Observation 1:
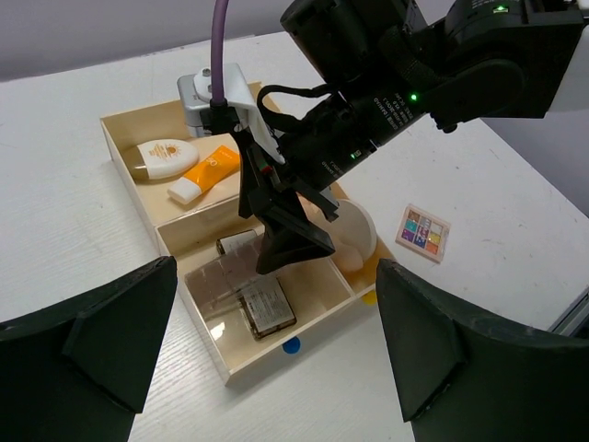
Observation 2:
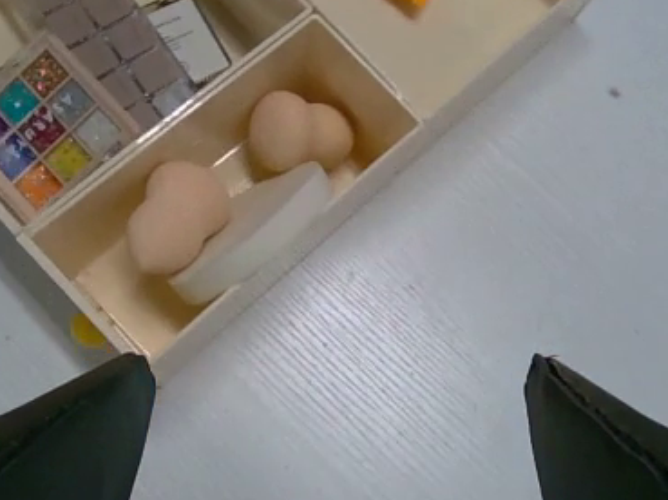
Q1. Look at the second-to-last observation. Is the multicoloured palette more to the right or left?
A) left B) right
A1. B

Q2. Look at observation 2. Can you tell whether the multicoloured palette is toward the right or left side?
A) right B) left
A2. B

